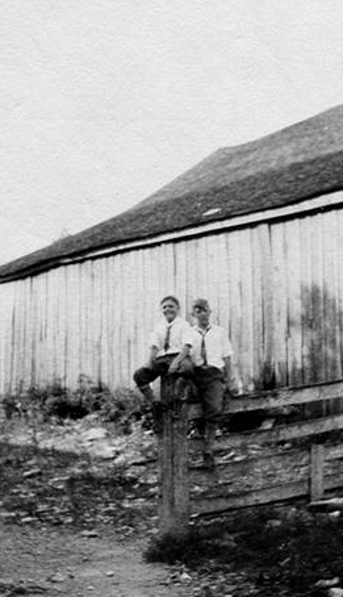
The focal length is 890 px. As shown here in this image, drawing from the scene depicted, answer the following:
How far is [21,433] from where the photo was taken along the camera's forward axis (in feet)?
46.6

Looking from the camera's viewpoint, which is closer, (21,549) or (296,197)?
(21,549)

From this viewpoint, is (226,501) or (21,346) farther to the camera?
(21,346)

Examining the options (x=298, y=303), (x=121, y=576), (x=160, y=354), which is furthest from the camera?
(x=298, y=303)

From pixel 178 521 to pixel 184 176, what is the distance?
20.7m

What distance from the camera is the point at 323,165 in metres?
13.6

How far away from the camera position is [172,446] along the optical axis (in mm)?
7060

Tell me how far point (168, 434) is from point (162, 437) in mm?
73

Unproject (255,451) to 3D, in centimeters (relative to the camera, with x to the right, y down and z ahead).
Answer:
(105, 190, 1113)

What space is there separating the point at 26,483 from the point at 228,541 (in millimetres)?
3694

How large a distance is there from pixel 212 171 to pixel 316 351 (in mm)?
13383

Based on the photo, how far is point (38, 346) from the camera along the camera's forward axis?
18.0 meters

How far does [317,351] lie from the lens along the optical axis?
1200 cm

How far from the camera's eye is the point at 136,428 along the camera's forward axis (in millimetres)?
13375

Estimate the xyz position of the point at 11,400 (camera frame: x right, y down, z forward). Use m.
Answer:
(-3.14, 1.99, 17.47)

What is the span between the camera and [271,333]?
12658 millimetres

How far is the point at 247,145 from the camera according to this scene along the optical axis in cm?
2644

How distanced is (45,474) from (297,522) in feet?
13.8

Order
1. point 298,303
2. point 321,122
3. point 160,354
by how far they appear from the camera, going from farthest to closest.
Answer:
point 321,122 → point 298,303 → point 160,354

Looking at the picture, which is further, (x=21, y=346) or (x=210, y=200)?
(x=21, y=346)

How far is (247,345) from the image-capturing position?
13021 millimetres

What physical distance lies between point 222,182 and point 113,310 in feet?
19.6

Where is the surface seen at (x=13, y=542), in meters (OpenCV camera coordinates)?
(-1.33, 2.06, 7.56)
